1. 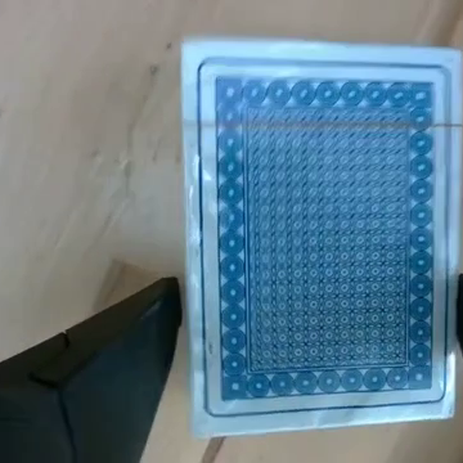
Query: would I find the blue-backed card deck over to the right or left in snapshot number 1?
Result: Right.
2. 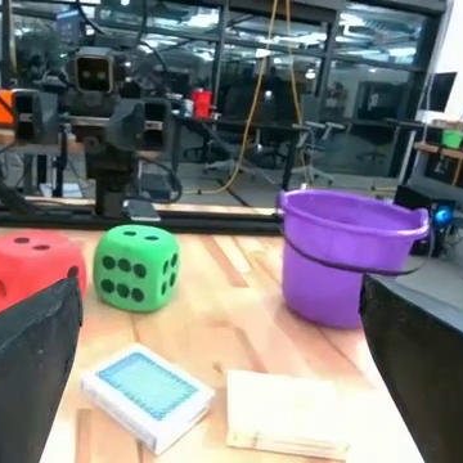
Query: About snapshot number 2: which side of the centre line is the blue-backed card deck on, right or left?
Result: Left.
